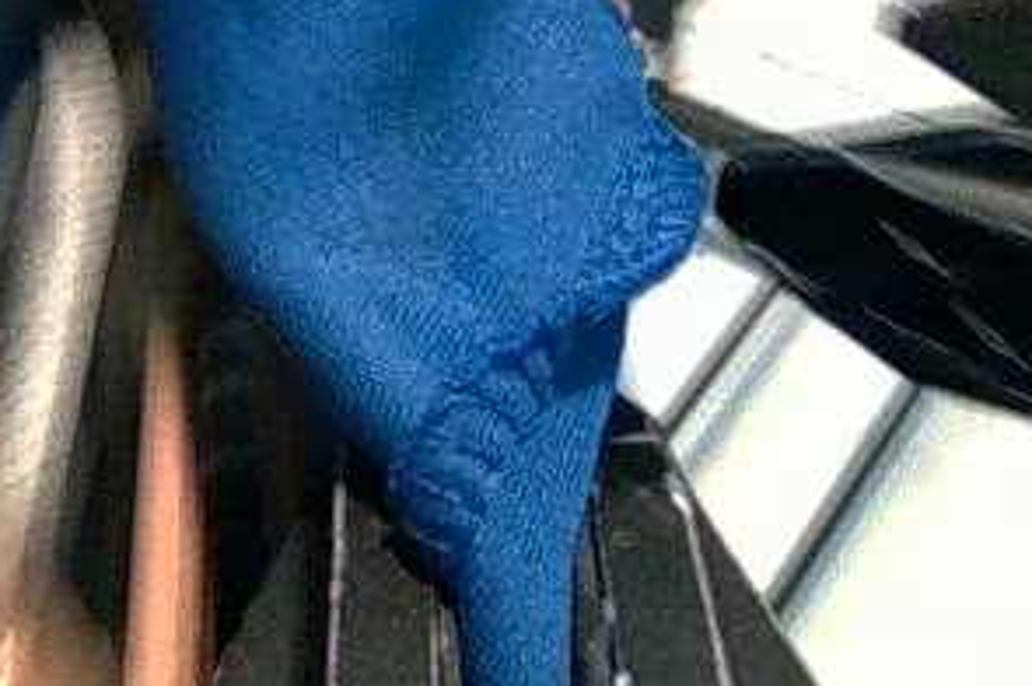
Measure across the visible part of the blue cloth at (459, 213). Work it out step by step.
True size: about 2.9 cm
Edges: (240, 283), (684, 143)
Size in the image = sqrt((684 - 240)^2 + (283 - 143)^2) = 466 px
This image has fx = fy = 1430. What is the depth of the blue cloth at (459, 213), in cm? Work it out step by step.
Distance from the camera = focal length * true size / size in the image = 1430 * 2.9 / 466 = 8.9 cm
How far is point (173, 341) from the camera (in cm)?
10.3
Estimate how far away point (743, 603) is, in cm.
7.9
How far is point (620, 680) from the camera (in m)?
0.073
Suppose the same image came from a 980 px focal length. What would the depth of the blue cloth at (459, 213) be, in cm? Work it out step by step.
Distance from the camera = focal length * true size / size in the image = 980 * 2.9 / 466 = 6.1 cm
